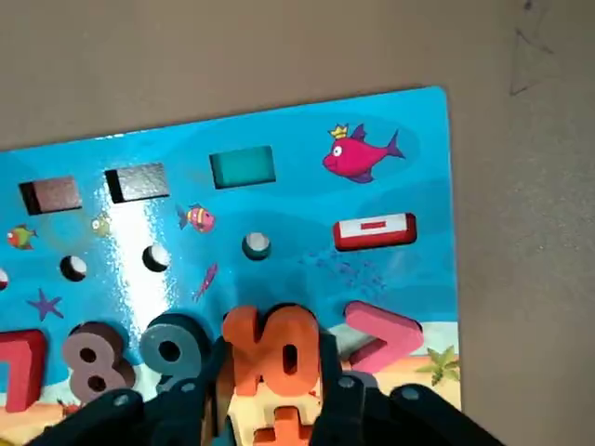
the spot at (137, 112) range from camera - 14.8 centimeters.
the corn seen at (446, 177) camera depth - Corn not visible.
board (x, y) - (278, 186)
